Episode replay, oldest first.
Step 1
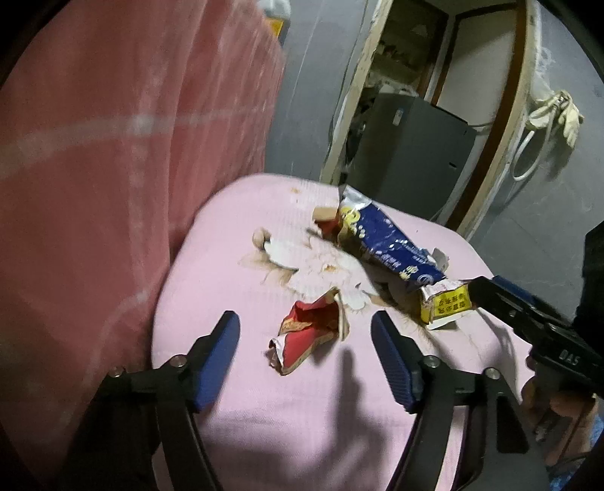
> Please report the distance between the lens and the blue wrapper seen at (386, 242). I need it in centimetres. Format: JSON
{"result_cm": 21.2}
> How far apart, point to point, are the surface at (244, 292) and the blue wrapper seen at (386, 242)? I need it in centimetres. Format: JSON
{"result_cm": 13.6}
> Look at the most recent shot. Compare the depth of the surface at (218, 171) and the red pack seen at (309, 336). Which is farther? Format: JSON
{"result": "surface at (218, 171)"}
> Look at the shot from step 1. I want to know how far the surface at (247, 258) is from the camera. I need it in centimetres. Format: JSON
{"result_cm": 19.4}
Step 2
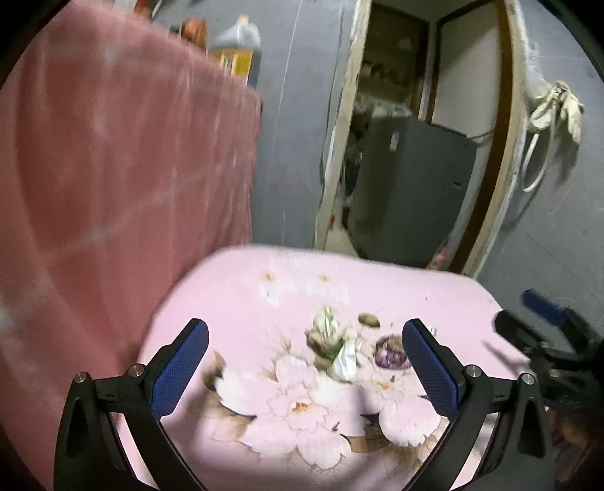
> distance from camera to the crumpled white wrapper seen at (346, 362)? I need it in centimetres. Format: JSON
{"result_cm": 15.7}
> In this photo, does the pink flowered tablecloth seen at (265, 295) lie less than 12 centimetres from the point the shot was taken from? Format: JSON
{"result": false}
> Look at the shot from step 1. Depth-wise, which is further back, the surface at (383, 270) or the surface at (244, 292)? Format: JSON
{"result": "surface at (383, 270)"}
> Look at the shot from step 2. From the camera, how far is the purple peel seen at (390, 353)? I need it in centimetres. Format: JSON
{"result_cm": 18.1}
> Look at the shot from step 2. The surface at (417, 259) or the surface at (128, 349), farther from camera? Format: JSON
{"result": "surface at (417, 259)"}
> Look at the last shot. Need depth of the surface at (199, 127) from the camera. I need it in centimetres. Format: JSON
{"result_cm": 20.0}
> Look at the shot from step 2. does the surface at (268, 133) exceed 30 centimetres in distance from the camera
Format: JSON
{"result": true}
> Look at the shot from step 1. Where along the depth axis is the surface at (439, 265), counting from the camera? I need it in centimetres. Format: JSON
{"result_cm": 22.6}
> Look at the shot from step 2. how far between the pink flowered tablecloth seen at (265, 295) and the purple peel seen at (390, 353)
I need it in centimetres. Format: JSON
{"result_cm": 13.2}
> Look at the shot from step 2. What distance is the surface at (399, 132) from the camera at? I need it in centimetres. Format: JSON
{"result_cm": 92.8}
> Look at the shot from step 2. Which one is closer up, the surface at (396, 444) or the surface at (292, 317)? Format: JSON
{"result": "surface at (396, 444)"}
